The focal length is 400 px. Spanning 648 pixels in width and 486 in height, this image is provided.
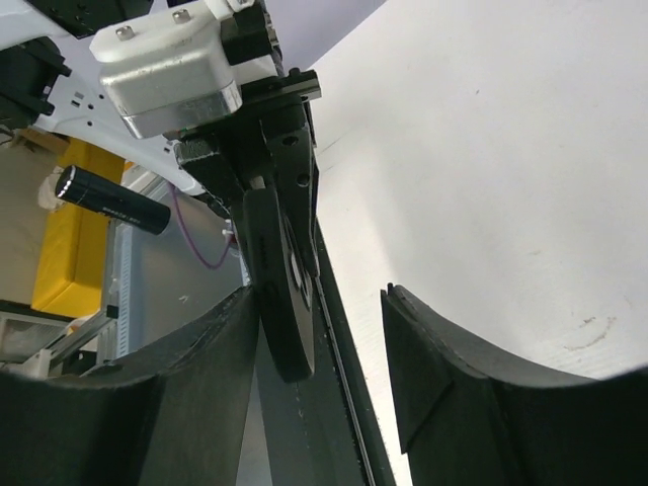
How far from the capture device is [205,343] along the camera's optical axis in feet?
0.287

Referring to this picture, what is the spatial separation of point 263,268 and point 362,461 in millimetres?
371

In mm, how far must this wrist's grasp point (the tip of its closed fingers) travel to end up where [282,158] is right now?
88

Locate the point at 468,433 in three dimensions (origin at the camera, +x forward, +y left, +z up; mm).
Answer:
(63, -23, -30)

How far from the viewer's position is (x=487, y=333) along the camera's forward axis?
39.2 centimetres

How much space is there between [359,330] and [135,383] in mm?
435

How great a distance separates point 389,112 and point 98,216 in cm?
230.8

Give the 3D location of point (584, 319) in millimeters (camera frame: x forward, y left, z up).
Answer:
(349, -232, -66)

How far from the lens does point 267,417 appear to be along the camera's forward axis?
51.8 centimetres

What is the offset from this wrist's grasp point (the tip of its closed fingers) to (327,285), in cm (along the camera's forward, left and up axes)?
(38.7, -0.4, -3.5)

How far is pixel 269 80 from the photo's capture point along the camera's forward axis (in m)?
0.189

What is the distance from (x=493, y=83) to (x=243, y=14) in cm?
44.2

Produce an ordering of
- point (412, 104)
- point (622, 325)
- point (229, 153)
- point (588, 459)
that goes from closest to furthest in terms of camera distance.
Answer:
point (588, 459)
point (229, 153)
point (622, 325)
point (412, 104)

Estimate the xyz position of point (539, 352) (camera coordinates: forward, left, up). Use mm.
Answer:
(360, -197, -98)

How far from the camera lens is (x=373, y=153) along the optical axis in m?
0.564

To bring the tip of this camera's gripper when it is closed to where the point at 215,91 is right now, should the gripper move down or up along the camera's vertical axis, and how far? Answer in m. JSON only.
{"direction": "up", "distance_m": 0.071}

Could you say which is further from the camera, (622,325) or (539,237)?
(539,237)

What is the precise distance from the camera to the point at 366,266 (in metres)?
0.507

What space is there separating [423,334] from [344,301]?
417 mm

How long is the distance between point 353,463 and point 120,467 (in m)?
0.433

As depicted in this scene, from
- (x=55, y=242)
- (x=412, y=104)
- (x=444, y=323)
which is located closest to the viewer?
(x=444, y=323)

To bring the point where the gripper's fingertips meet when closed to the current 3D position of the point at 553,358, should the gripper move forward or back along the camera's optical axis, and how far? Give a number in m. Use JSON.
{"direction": "forward", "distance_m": 0.203}

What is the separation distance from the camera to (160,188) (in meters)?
0.903

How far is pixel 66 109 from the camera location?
0.412 metres

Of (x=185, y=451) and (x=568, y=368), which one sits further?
(x=568, y=368)

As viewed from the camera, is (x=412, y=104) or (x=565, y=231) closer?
(x=565, y=231)

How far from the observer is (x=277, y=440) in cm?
49.5
